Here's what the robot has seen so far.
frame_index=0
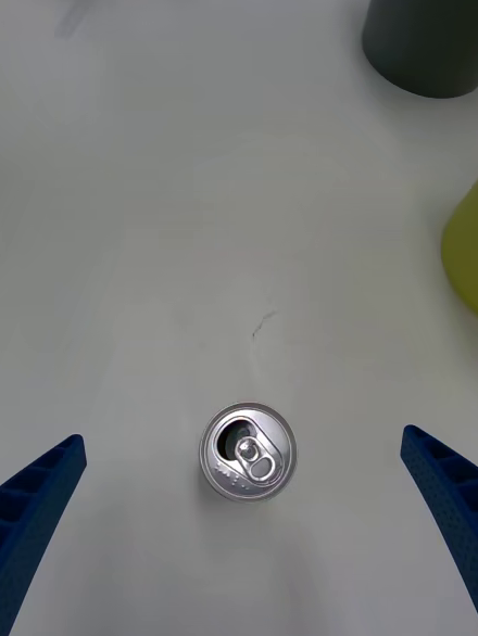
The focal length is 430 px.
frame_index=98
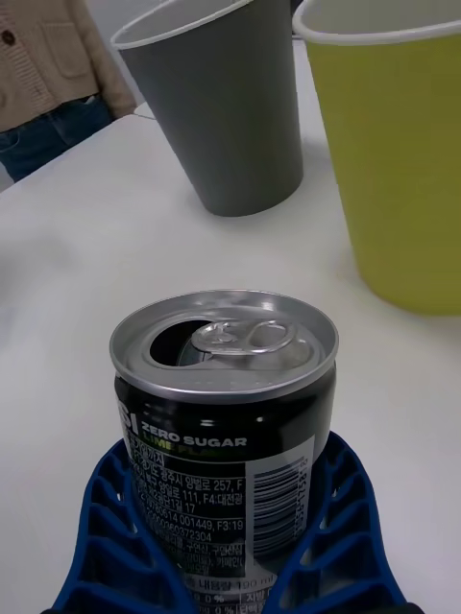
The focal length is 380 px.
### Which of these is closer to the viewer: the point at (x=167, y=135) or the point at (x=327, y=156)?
It's the point at (x=167, y=135).

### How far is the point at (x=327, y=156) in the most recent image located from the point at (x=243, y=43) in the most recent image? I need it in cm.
Straight line: 23 cm.

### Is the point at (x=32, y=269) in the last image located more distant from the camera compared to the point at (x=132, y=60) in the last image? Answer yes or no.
yes

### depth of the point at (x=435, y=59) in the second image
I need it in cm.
Roughly 17 cm from the viewpoint.

